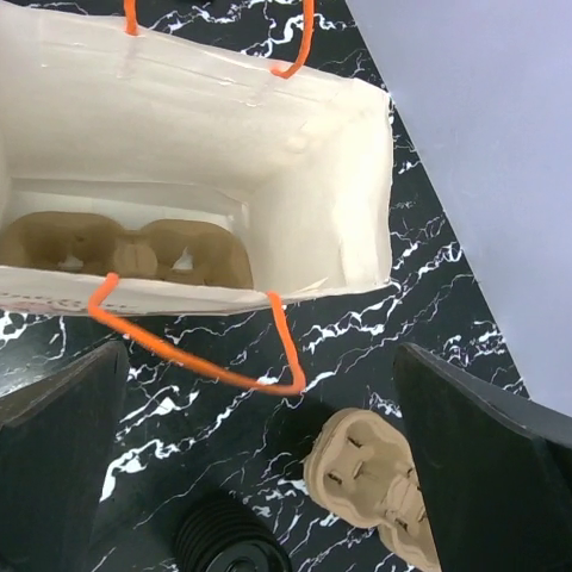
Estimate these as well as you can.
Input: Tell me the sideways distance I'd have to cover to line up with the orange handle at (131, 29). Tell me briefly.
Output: 5.7 cm to the left or so.
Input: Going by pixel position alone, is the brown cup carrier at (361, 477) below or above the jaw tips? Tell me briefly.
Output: In the shot, the brown cup carrier at (361, 477) is below the jaw tips.
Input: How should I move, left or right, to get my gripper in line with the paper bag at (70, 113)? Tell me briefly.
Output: I'd say left.
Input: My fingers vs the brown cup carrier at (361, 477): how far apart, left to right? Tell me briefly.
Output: Should be 10.9 cm to the right.
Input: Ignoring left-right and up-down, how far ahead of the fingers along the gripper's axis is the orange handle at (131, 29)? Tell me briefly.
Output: Roughly 14.3 cm ahead of the tips.
